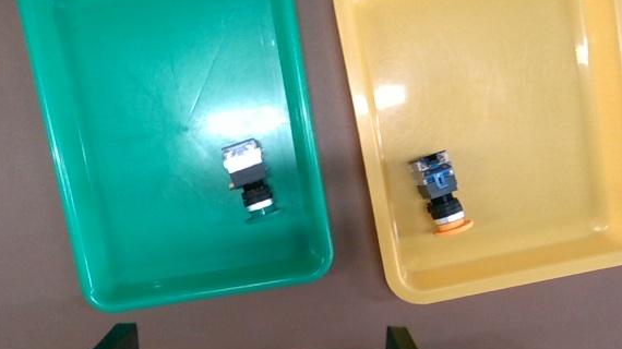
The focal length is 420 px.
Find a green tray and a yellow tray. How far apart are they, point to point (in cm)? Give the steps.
Green tray: pixel (164, 45), depth ~ 41.3 cm
Yellow tray: pixel (489, 48), depth ~ 41.2 cm
Gap across the image ~ 31.9 cm
Depth gap = 41.3 - 41.2 = 0.1 cm
Straight-line distance = sqrt(gap across the image**2 + depth gap**2) = sqrt(31.9**2 + 0.1**2) = 31.9 cm
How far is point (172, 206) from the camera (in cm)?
43.1
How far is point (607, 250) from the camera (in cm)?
41.4
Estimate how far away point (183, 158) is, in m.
0.426
